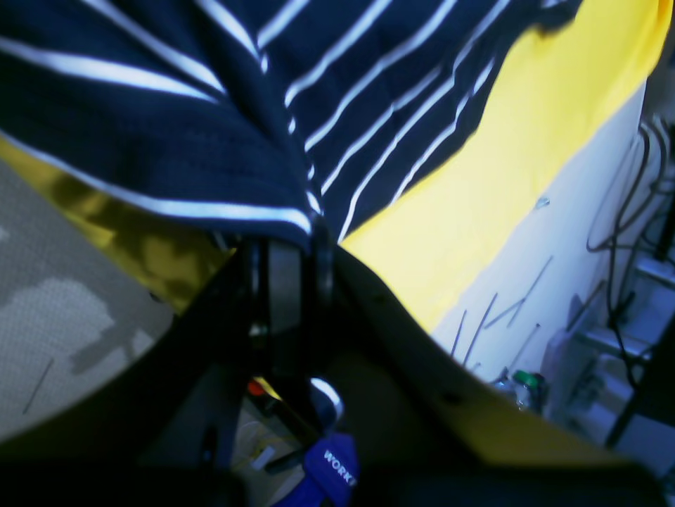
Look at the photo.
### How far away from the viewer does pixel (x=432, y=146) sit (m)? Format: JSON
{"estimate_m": 0.249}

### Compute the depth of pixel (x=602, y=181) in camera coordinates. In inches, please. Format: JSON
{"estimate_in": 23.8}

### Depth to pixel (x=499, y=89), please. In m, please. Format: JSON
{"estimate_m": 0.316}

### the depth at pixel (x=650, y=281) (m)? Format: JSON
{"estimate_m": 1.022}

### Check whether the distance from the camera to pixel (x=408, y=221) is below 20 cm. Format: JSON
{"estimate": false}

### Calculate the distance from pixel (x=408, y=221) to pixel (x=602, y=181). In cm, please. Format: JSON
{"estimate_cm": 45.6}

